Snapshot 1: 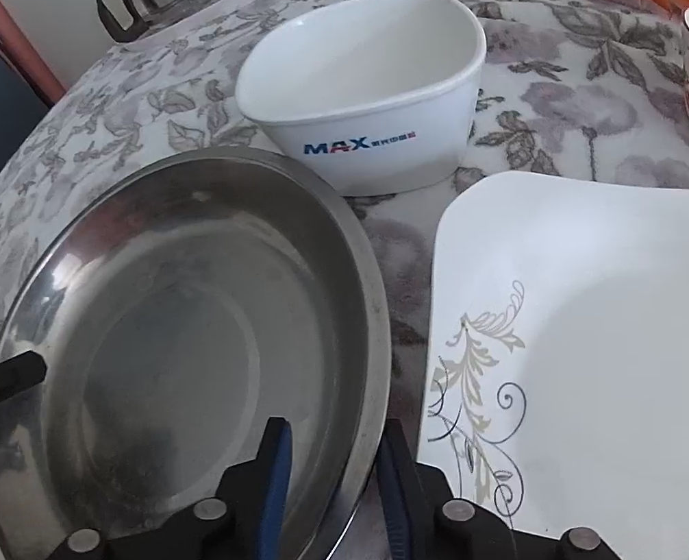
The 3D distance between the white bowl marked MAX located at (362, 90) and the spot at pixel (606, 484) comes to 23 cm.
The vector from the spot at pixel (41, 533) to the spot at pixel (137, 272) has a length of 15 cm.
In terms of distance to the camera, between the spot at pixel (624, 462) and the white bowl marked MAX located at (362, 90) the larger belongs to the white bowl marked MAX located at (362, 90).
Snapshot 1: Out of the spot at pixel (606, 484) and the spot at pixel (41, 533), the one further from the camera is the spot at pixel (41, 533).
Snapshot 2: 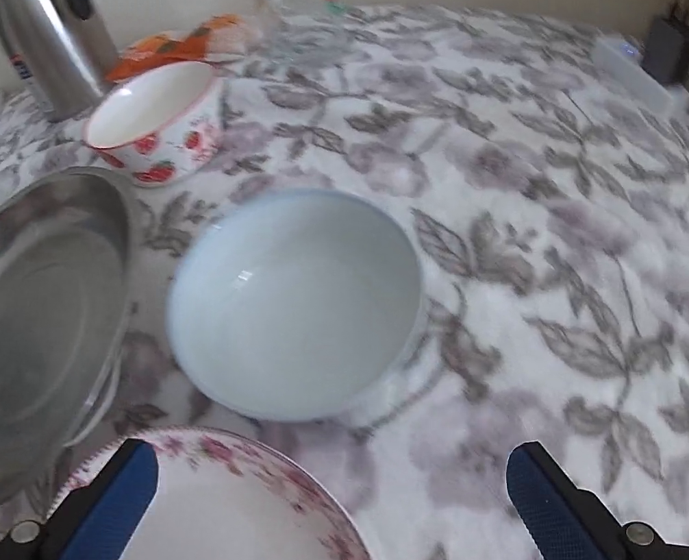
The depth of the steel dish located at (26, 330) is 22 cm.
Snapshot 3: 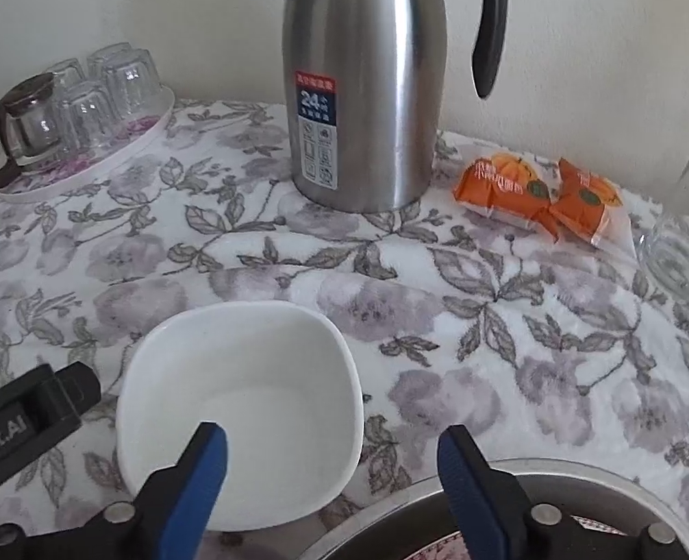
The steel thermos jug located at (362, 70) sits 26 cm from the camera.
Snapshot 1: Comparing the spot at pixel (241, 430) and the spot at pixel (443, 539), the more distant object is the spot at pixel (241, 430).
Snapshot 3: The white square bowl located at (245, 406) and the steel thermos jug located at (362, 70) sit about 23 cm from each other.
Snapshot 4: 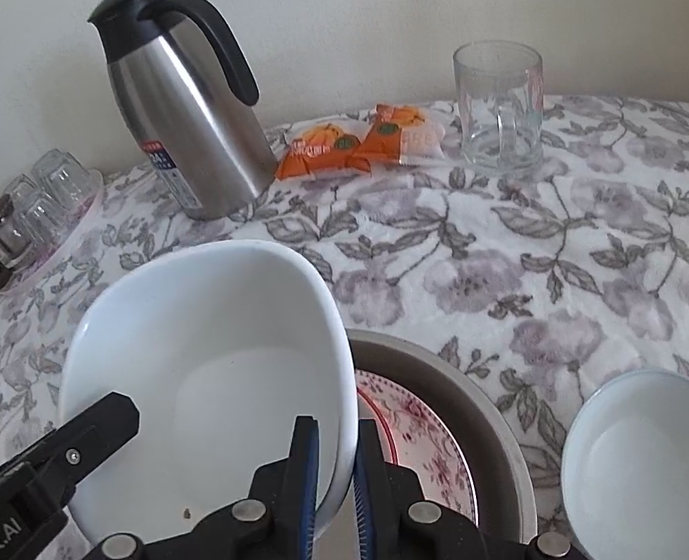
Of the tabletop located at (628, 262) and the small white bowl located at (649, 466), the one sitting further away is the tabletop.
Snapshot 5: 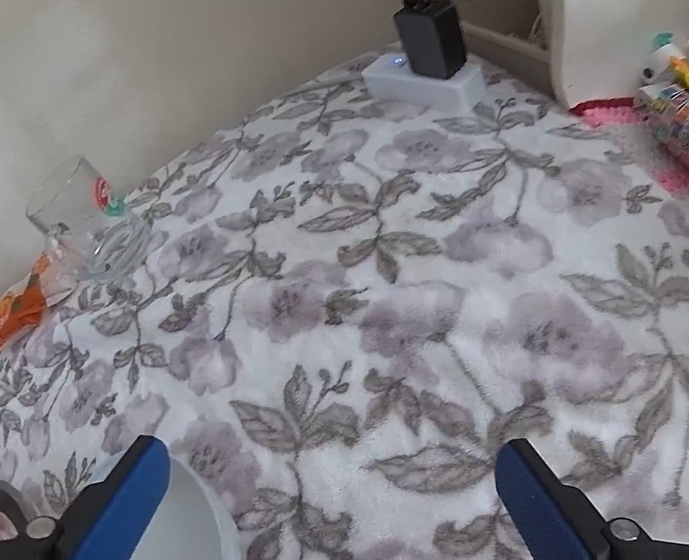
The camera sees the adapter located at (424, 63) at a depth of 33 cm.
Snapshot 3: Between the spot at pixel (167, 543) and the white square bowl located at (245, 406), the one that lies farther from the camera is the white square bowl located at (245, 406).
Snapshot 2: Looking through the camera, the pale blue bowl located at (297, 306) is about 22 cm away.
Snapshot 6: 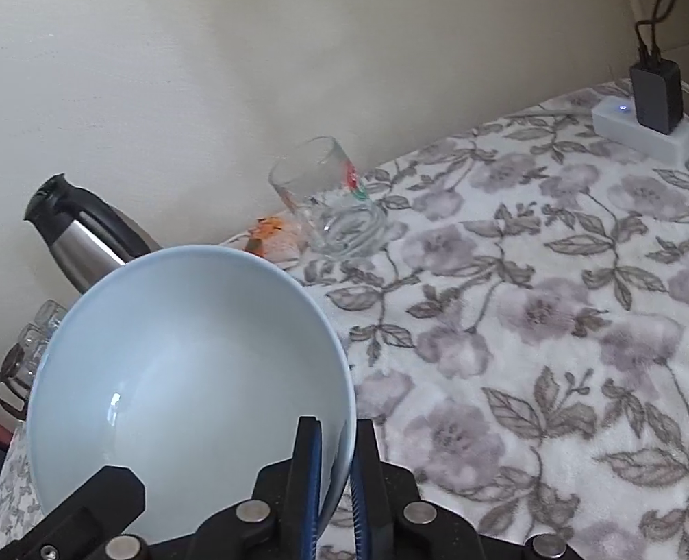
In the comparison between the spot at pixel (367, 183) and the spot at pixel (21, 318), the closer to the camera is the spot at pixel (367, 183).
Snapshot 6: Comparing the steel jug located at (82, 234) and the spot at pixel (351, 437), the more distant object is the steel jug located at (82, 234).
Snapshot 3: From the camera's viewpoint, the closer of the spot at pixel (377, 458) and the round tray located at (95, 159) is the spot at pixel (377, 458).
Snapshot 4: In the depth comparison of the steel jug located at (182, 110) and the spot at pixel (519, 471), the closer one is the spot at pixel (519, 471).
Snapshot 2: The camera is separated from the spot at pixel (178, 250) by 27 cm.
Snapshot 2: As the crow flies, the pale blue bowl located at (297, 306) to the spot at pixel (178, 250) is 11 cm.
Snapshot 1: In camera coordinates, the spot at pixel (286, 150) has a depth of 17 cm.
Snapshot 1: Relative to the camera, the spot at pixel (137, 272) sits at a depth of 22 cm.
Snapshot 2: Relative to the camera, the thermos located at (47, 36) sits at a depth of 33 cm.
